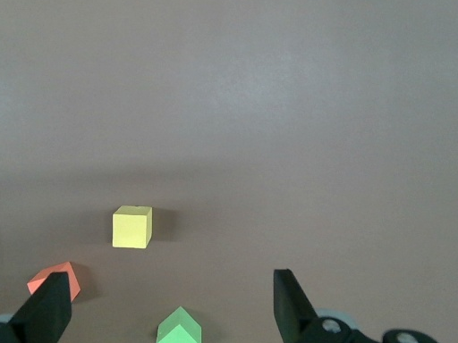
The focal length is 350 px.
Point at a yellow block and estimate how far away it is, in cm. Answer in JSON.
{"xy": [132, 219], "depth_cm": 59.6}
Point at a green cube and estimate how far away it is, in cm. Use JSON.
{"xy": [178, 341], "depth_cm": 62.0}
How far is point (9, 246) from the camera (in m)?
0.674
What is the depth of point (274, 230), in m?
0.652
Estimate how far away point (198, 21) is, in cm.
62.5
